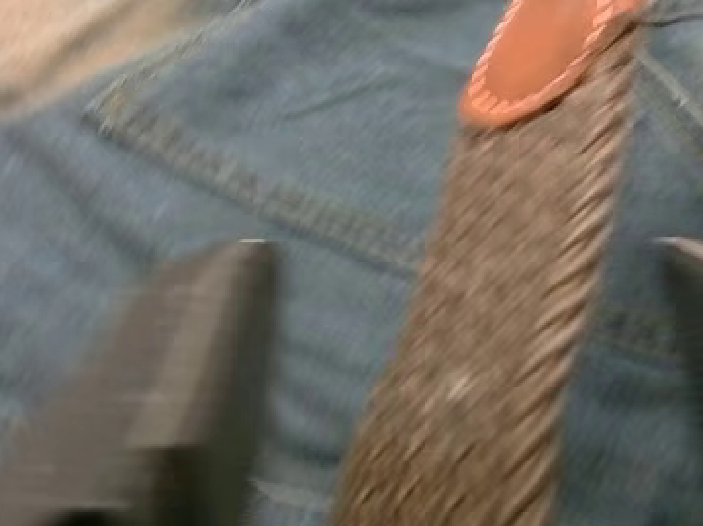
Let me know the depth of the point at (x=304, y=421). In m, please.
0.185
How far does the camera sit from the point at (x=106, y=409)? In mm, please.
63
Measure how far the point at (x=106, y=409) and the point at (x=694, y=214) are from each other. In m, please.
0.189
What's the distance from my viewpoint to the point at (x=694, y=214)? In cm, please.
21.0
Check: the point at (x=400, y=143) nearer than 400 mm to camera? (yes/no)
yes
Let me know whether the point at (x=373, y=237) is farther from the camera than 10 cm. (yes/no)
yes
